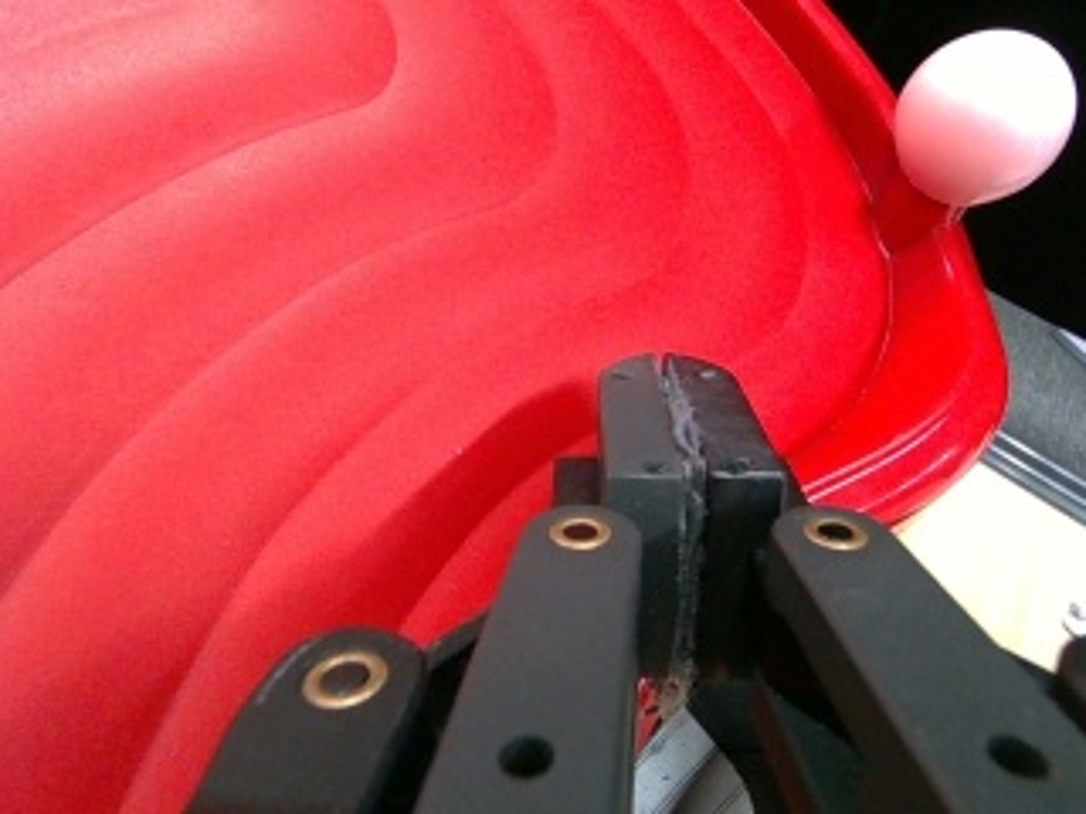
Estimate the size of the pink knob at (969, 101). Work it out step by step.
True size ~ 3.0 cm
Edge pixels: (927, 60), (1040, 172)
Apparent size = sqrt((1040 - 927)**2 + (172 - 60)**2) = 159 px
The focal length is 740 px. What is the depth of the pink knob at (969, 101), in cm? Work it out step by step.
Distance from the camera = focal length * true size / apparent size = 740 * 3.0 / 159 = 14.0 cm
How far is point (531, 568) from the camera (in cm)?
6.8
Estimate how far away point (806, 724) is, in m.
0.074
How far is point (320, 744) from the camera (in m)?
0.052
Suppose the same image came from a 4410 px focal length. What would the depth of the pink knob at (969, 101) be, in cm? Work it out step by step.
Distance from the camera = focal length * true size / apparent size = 4410 * 3.0 / 159 = 83.2 cm
